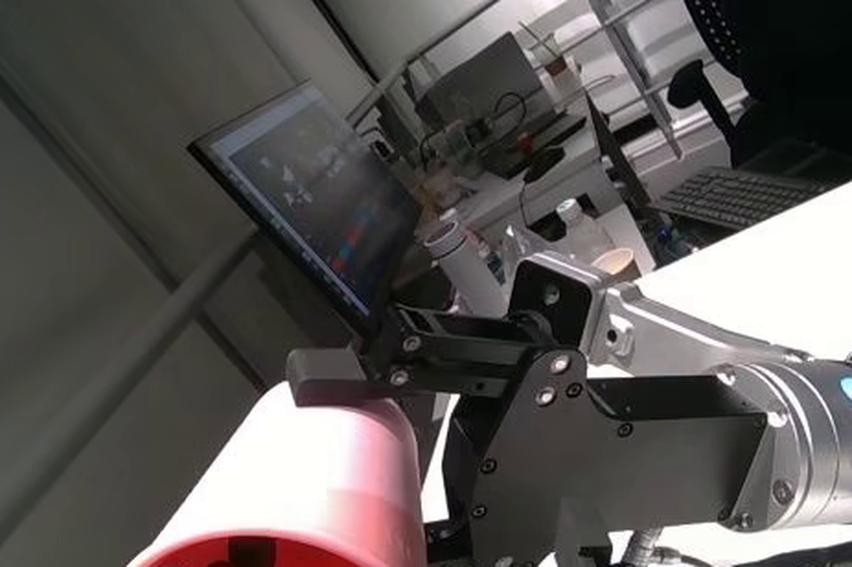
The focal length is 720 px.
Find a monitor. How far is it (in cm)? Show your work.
Location: (319, 214)
Edges: (246, 114), (395, 272)
Size in the image = sqrt((395 - 246)**2 + (272 - 114)**2) = 217 px
Actual size ~ 37.1 cm
Depth = focal length * actual size / size in the image = 720 * 37.1 / 217 = 123.1 cm
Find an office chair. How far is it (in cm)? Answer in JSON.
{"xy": [799, 13], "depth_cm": 167.0}
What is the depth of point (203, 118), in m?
1.793
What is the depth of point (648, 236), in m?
1.343
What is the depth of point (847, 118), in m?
1.585
